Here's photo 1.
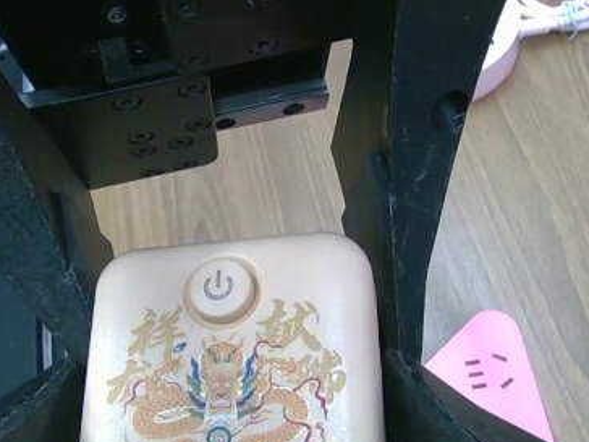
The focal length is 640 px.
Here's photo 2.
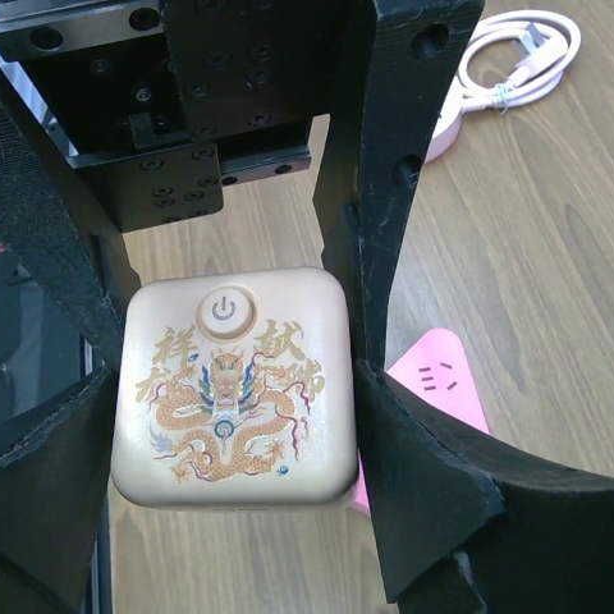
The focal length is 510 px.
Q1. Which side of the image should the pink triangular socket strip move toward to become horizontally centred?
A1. left

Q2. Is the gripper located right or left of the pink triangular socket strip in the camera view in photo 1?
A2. left

